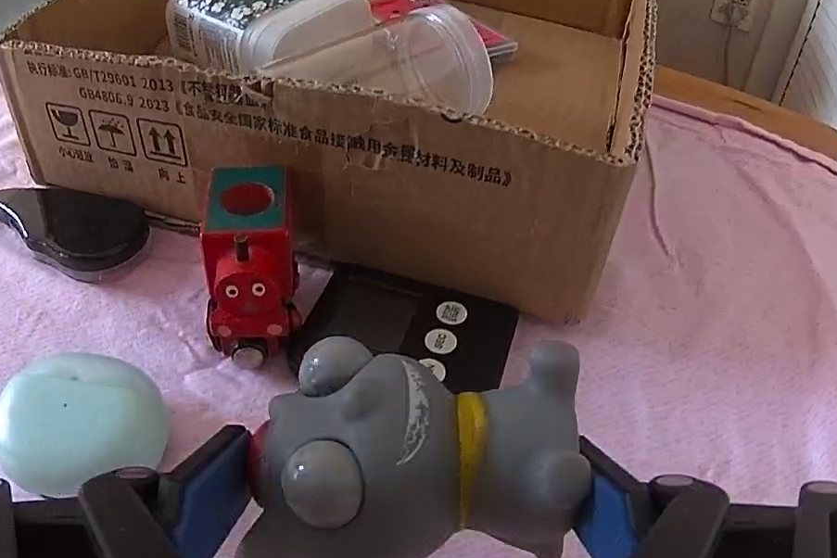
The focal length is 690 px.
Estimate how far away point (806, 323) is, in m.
0.255
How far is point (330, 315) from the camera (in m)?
0.239
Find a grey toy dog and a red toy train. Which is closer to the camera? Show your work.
Grey toy dog: at (422, 464), depth ≈ 12.1 cm
Red toy train: at (247, 270), depth ≈ 20.2 cm
Compare the depths: 12.1 < 20.2
Answer: grey toy dog
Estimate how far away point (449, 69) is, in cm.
26.8
